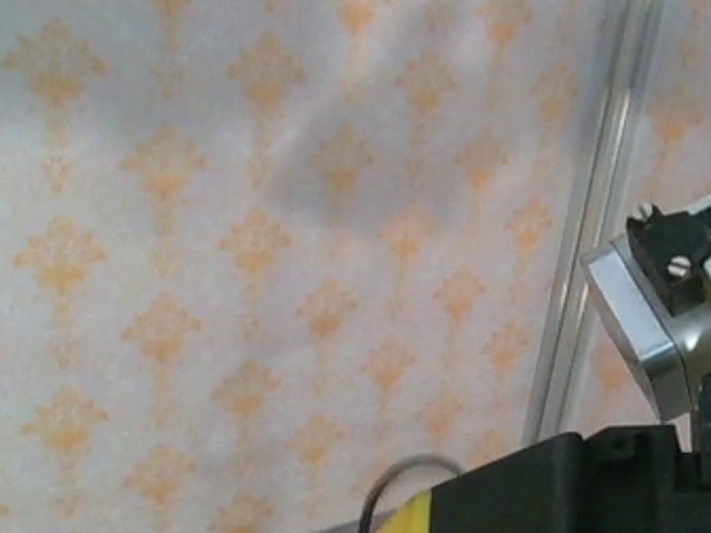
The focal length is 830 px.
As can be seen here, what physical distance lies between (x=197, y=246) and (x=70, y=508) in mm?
221

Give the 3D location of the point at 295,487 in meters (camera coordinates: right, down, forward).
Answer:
(-0.054, 0.199, 0.735)

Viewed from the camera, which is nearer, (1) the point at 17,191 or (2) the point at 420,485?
(1) the point at 17,191

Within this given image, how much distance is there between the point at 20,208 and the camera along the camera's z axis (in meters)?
0.541

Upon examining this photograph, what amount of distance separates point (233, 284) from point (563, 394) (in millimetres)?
391

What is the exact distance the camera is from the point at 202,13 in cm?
56.8

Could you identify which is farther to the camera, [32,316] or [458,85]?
[458,85]

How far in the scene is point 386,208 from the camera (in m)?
0.698

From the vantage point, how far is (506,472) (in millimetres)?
178

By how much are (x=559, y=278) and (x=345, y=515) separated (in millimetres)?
315

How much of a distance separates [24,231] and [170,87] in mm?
134

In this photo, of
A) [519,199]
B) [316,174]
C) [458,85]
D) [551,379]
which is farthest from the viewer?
[551,379]

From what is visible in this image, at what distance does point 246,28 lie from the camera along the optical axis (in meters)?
0.587

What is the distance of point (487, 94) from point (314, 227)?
192 mm

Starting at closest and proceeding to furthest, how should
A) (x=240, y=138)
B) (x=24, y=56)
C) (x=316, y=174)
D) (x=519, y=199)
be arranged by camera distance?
(x=24, y=56), (x=240, y=138), (x=316, y=174), (x=519, y=199)

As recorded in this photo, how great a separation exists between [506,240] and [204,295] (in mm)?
303

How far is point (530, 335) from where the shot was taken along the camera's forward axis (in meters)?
0.845

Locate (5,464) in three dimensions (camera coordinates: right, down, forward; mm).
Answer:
(-246, 140, 582)

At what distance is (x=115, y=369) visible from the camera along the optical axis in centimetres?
60.8

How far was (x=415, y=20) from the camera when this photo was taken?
0.659 metres

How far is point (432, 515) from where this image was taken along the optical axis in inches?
7.23

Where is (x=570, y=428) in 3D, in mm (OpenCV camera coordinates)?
(230, 173, 869)

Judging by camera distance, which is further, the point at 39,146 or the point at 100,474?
the point at 100,474
